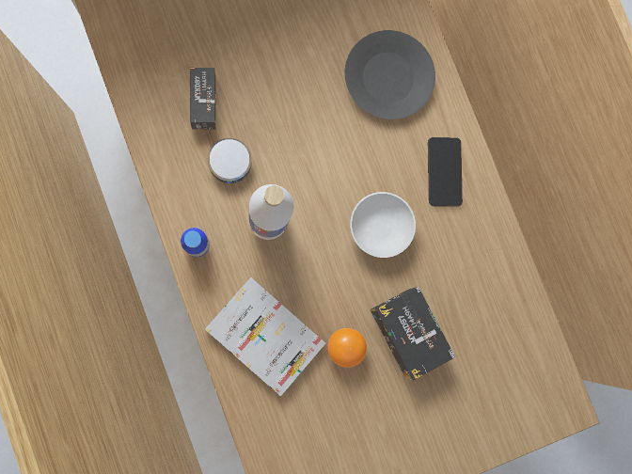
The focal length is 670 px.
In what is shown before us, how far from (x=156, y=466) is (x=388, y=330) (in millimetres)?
567

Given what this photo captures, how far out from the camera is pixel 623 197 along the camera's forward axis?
4.190ft

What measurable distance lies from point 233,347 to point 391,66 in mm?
649

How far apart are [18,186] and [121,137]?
3.119 feet

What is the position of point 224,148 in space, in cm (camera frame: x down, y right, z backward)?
(-17.2, -17.8, -129.1)

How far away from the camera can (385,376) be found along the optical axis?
1.311 m

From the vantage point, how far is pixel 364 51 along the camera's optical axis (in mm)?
1364

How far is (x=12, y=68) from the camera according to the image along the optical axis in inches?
54.91

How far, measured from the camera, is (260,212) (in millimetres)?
1102

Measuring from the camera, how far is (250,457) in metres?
1.268

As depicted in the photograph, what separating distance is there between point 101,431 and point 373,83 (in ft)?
2.739

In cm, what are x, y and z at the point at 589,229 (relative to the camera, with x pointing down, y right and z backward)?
(-1.7, 57.8, -143.2)

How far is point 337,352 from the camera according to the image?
4.085 ft

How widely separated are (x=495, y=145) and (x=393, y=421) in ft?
2.578

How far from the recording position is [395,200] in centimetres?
131.9

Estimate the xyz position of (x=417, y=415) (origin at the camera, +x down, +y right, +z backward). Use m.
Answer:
(0.347, 0.197, -1.309)

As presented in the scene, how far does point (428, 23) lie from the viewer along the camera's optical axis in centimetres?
139.8

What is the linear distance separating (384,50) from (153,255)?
3.238 feet
